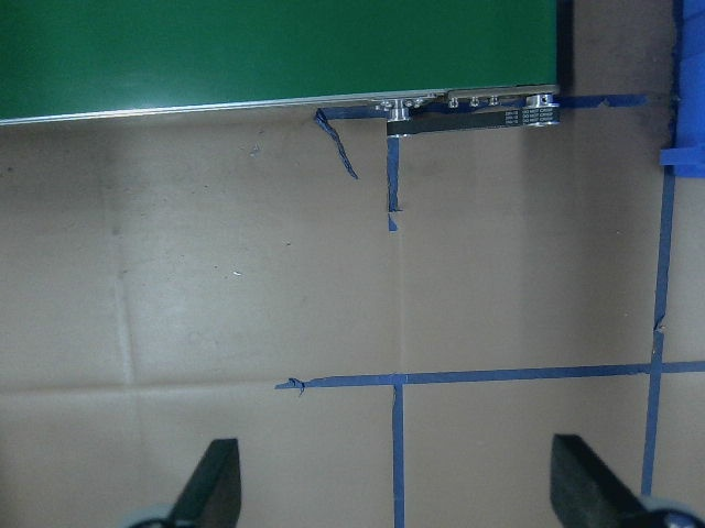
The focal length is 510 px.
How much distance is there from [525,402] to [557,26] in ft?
1.080

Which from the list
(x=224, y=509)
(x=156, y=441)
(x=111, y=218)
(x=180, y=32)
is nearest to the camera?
(x=224, y=509)

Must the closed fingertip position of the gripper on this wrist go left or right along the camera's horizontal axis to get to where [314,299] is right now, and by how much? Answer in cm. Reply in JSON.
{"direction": "left", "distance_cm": 4.8}

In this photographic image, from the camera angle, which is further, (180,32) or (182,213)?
(182,213)

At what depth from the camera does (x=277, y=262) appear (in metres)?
0.454

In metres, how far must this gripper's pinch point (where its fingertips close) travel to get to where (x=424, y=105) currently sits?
0.278

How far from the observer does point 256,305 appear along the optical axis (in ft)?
1.513

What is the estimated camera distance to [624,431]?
484 mm

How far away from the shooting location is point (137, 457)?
48.7cm

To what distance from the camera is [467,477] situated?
0.492 meters

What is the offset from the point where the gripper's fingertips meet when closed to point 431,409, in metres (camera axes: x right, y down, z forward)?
(0.060, 0.079, 0.319)

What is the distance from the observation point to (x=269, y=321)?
46.4cm

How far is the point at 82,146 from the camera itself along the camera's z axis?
43.5 cm

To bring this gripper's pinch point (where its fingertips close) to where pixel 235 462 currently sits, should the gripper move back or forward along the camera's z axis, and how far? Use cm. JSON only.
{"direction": "back", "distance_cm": 1.8}

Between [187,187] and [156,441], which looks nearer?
[187,187]

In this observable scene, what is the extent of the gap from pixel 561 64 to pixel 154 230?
0.373m

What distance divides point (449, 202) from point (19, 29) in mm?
348

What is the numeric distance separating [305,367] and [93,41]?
309mm

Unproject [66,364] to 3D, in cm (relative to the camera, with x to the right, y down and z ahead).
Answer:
(-26.5, 9.3, 47.0)

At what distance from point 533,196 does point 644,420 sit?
0.793 ft

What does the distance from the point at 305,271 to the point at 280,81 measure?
166mm

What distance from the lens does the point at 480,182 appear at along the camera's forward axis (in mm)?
442

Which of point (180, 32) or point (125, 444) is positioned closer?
point (180, 32)

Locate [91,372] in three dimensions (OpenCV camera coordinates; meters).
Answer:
(-0.242, 0.100, 0.472)

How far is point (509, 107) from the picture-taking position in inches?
14.60

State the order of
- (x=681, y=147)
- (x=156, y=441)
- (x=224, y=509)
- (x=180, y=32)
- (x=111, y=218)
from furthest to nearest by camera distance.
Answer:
(x=156, y=441), (x=111, y=218), (x=681, y=147), (x=180, y=32), (x=224, y=509)

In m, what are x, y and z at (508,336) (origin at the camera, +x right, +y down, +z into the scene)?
(0.140, 0.066, 0.467)
